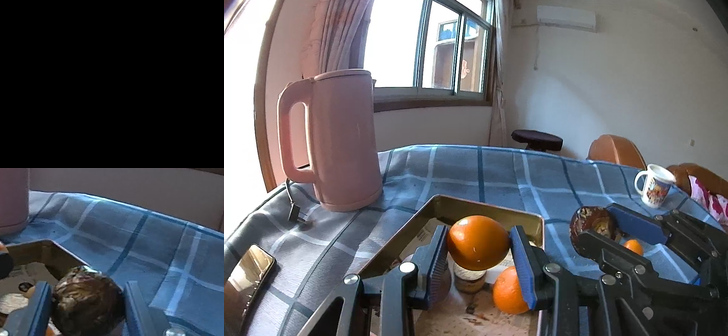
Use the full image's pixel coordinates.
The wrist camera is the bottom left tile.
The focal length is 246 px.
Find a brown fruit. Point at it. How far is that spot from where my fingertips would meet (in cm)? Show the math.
Where the fingertips would meet: at (86, 293), depth ≈ 12.9 cm
Brown fruit: at (88, 308), depth ≈ 11.0 cm
Forward = object depth - fingertip depth = 11.0 - 12.9 = -1.9 cm
Right of the fingertips ≈ 0.1 cm
Down from the fingertips ≈ 0.2 cm
Distance = √(forward² + right² + down²) = √((-1.9)² + 0.1² + 0.2²) = 1.9 cm
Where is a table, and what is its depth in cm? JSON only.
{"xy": [213, 292], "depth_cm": 30.6}
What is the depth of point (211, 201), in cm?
205.8
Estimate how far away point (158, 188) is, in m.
1.66
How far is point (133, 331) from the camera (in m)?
0.09
